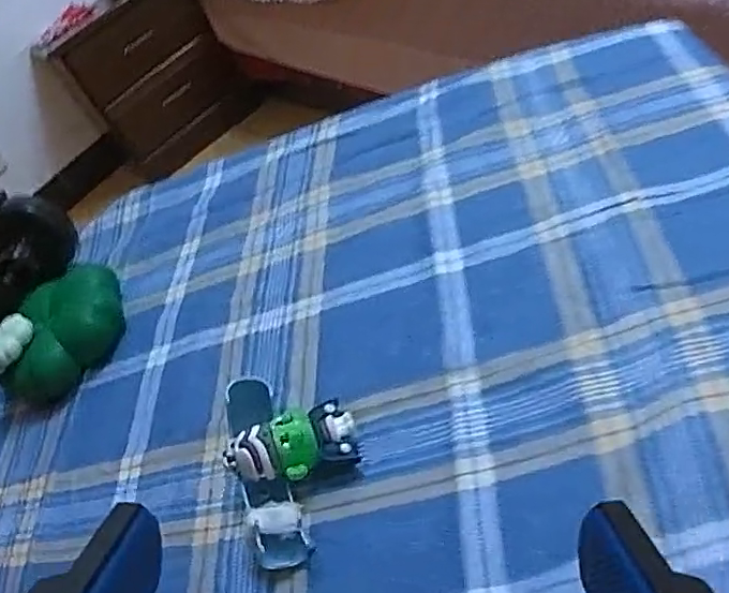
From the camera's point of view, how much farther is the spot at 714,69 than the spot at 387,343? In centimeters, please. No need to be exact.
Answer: 4
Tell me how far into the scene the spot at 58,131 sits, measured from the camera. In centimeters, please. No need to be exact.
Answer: 188
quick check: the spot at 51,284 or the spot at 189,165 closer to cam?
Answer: spot at 51,284
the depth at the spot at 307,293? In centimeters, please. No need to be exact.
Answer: 31
